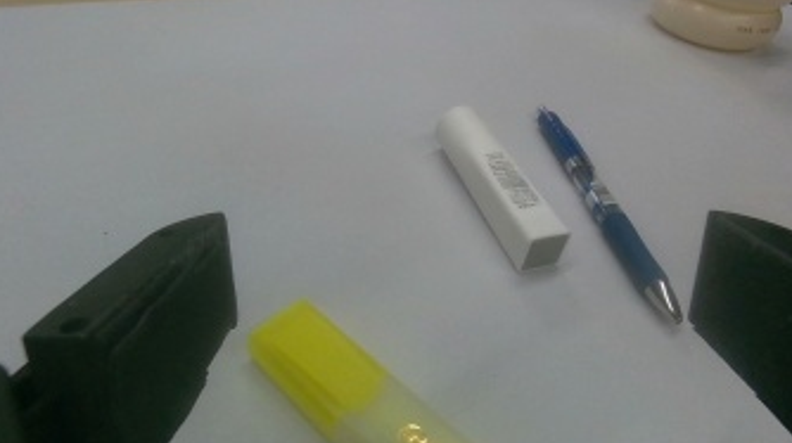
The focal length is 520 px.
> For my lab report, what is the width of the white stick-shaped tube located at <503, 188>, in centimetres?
About 2.2 cm, judging by the image.
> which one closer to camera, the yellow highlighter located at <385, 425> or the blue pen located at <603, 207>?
That would be the yellow highlighter.
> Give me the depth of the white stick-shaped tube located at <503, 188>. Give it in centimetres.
Roughly 21.0 cm from the viewpoint.
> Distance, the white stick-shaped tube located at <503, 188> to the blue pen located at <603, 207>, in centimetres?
I get 5.0 cm.
